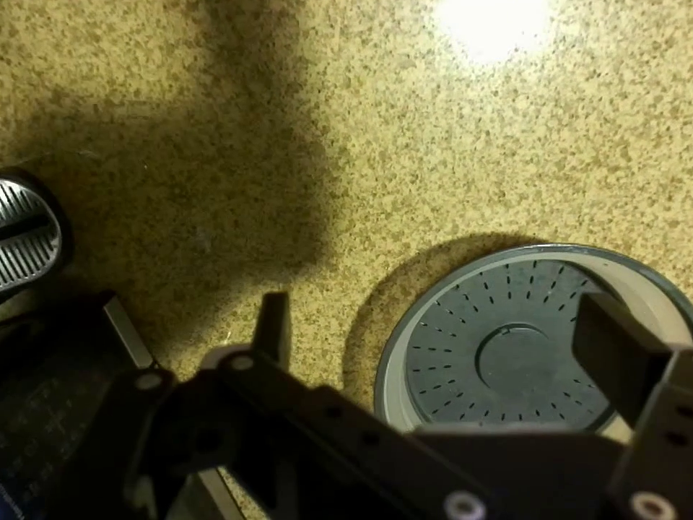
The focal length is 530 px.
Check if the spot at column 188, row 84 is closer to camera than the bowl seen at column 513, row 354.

Yes

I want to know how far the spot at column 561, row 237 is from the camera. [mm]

476

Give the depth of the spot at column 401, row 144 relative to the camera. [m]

0.449

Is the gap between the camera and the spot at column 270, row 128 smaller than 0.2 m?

No

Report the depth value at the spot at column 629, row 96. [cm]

43.7

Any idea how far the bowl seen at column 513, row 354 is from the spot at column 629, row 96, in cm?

24.3

